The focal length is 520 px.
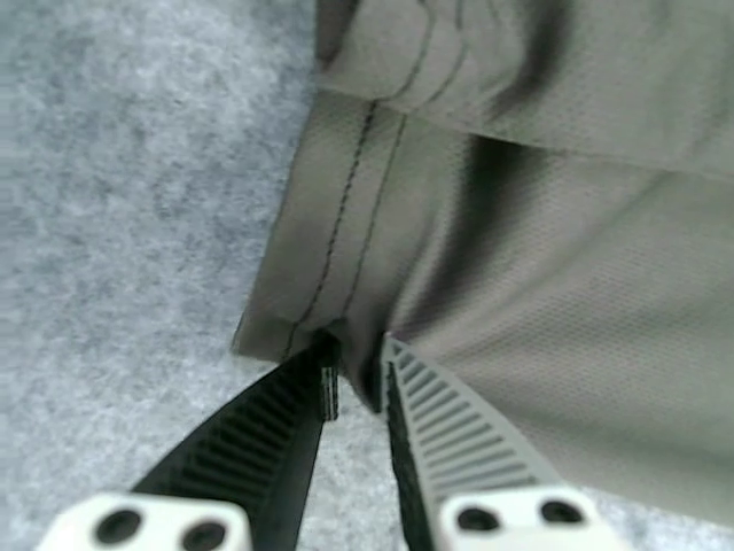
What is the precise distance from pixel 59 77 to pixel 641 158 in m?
0.126

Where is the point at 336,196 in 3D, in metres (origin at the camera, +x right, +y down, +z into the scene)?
(-0.005, -0.017, 0.117)

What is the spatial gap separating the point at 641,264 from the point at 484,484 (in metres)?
0.075

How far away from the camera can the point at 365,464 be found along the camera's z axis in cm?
12.4

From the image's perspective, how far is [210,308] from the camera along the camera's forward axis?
116 mm

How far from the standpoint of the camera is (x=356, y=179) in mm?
117

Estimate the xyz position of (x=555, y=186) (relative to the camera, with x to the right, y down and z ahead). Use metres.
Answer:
(0.045, -0.019, 0.118)

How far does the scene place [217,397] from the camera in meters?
0.119

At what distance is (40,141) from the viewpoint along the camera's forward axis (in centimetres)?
10.6

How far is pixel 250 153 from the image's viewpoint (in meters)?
0.112

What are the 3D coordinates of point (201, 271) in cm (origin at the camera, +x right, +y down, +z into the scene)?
(-3.4, 0.0, 11.5)

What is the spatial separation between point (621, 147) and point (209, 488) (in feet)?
0.361

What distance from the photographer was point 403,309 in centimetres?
12.4

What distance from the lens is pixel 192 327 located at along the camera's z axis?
0.116 m

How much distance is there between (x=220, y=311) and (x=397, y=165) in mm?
52

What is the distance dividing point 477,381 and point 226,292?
6.4 centimetres

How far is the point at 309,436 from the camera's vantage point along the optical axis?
0.107 m

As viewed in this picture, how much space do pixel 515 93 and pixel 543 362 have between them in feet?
0.207
